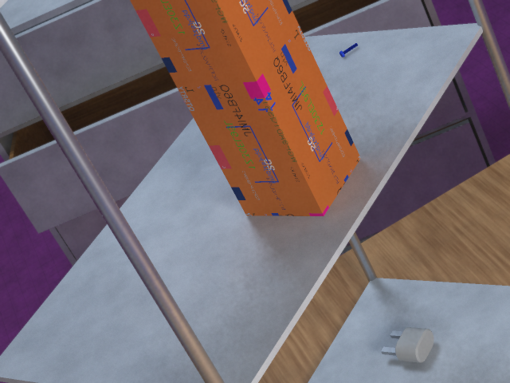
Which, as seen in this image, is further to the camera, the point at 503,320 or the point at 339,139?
the point at 503,320

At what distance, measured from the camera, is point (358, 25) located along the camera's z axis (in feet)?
6.988

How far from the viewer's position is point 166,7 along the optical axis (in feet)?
2.912

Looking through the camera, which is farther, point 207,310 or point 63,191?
point 63,191

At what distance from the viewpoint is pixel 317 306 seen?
1.404 meters

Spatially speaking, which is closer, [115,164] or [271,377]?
[271,377]

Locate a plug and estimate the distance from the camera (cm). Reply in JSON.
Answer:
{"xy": [411, 345], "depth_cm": 125.1}

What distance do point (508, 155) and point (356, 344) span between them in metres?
0.309

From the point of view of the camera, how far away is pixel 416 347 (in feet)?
4.092

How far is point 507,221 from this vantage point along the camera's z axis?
1.383m

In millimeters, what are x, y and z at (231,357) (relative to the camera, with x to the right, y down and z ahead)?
(-16, 111, 875)

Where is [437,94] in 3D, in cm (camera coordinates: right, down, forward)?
(14.3, -7.6, 102.7)

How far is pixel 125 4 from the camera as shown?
85.72 inches

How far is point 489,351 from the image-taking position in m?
1.233

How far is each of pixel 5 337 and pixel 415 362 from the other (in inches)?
76.65

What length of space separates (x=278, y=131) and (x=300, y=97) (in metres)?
0.034

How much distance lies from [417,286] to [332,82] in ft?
1.064

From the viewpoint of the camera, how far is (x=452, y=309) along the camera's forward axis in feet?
4.268
